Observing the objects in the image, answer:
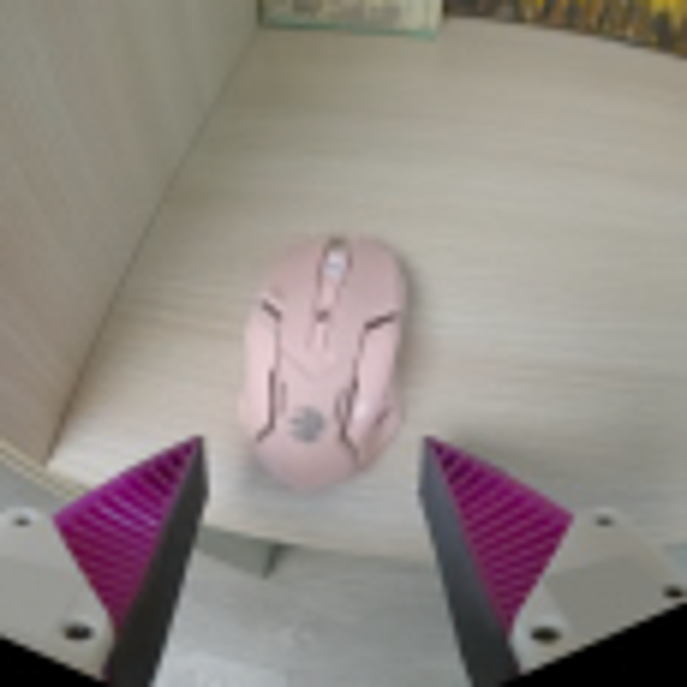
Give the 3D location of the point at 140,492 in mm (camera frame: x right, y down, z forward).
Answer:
(-50, 39, 121)

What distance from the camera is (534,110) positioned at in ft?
1.130

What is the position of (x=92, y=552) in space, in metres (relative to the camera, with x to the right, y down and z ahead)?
(-0.049, 0.046, 0.092)

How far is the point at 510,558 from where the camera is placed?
9.9 cm

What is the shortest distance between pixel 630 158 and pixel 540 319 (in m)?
0.170

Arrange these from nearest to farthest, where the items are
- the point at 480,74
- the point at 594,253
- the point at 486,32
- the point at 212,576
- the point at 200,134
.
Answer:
the point at 594,253 → the point at 200,134 → the point at 480,74 → the point at 486,32 → the point at 212,576

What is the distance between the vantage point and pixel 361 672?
82.6 cm

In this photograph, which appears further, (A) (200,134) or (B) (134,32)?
(A) (200,134)

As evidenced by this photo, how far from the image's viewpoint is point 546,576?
89 millimetres

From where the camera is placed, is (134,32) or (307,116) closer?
(134,32)

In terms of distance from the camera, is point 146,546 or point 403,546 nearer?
point 146,546

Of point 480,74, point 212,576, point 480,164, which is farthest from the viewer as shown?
point 212,576

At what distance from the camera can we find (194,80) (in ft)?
1.015

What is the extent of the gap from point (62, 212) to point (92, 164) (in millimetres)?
32

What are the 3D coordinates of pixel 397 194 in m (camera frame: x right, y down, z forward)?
(0.033, -0.087, 0.299)

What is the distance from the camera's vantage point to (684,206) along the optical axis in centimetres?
29.4

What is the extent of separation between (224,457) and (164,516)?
0.358 feet

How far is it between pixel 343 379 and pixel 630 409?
0.144 metres

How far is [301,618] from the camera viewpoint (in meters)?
0.884

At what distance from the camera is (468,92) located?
1.168 ft

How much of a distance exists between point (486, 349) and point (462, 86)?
0.749ft

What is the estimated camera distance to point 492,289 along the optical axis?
264 mm

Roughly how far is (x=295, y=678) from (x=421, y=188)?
900 millimetres
